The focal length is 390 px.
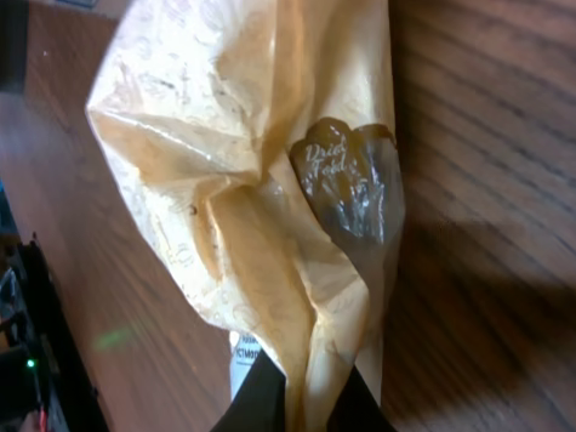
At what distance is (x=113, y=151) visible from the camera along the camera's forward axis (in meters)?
0.103

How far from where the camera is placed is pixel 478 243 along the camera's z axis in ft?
0.342

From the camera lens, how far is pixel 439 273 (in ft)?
0.374

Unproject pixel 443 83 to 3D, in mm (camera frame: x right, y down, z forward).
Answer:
(43, -37, 106)

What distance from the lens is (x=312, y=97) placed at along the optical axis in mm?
99

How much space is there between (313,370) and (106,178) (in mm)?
270

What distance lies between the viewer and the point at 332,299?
0.264 ft

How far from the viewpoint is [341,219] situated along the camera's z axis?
9.8cm

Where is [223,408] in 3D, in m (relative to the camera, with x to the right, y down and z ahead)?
(-0.034, 0.104, 0.216)

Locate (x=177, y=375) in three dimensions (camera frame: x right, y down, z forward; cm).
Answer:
(-6.9, 10.1, 25.3)

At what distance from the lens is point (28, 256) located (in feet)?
1.540

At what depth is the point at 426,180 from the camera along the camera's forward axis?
114 mm

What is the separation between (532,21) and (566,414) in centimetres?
9.7

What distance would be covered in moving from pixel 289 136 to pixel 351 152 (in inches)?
0.63

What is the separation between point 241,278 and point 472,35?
0.085 metres

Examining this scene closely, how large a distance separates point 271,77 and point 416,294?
0.254 ft

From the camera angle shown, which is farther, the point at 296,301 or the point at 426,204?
the point at 426,204

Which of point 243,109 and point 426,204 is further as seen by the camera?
point 426,204

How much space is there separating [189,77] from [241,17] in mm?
19

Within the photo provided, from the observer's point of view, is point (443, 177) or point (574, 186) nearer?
point (574, 186)

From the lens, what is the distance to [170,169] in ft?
0.320
